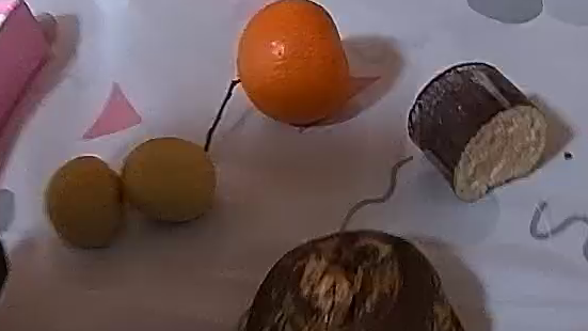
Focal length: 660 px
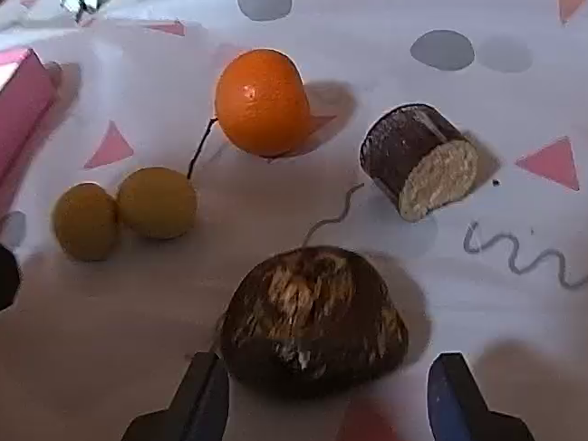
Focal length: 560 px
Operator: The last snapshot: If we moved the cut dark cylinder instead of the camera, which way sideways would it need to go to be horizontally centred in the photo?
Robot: left
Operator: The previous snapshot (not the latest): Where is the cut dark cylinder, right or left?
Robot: right
